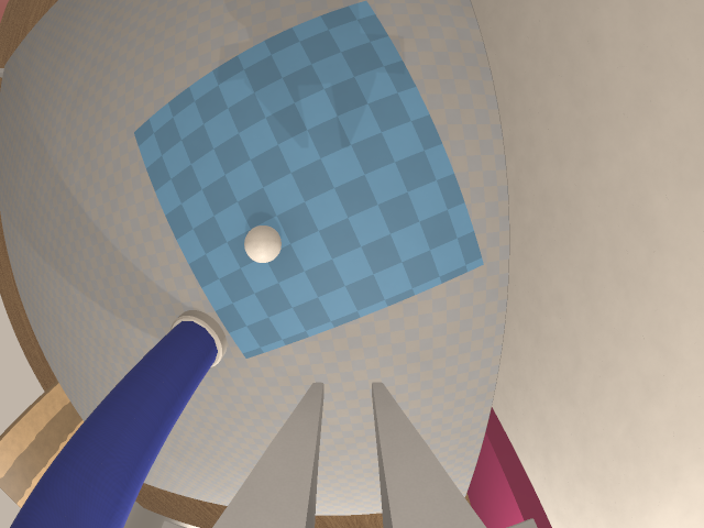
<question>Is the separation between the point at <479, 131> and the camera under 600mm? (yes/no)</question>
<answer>yes</answer>
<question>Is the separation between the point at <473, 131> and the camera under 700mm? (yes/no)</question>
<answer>yes</answer>
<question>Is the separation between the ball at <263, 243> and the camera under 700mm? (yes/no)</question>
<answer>yes</answer>
